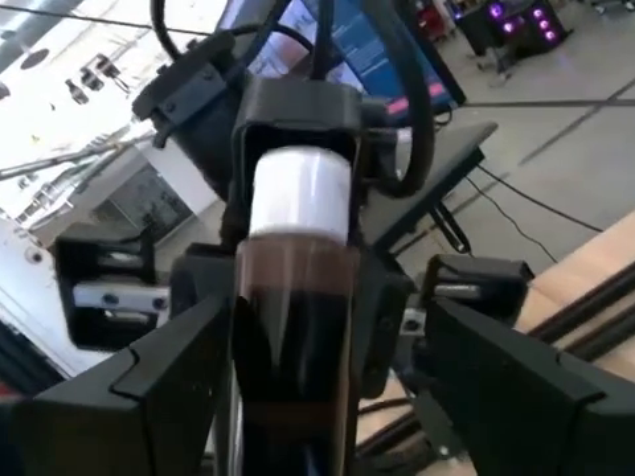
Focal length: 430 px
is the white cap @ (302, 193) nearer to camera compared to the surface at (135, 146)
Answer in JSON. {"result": true}
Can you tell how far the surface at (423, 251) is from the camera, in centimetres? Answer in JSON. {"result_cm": 253.5}
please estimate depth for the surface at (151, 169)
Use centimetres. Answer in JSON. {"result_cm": 415.7}
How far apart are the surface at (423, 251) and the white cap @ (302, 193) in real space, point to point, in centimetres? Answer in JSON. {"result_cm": 250.5}
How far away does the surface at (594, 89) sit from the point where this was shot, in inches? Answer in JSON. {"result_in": 116.4}
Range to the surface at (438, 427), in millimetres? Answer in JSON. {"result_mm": 546}
